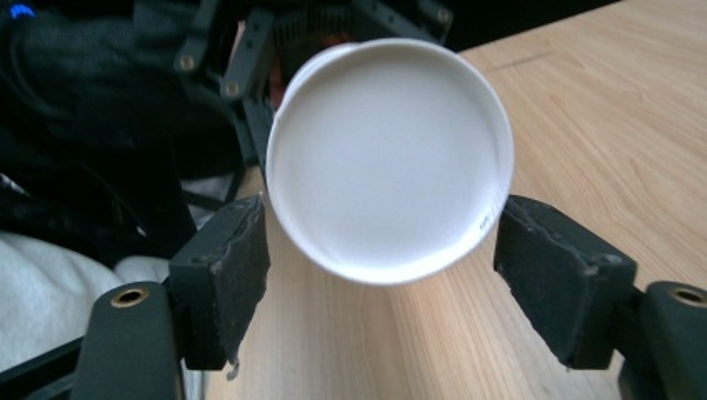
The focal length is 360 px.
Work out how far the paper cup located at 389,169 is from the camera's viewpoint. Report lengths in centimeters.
9 centimeters.
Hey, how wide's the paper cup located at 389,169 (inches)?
2 inches.
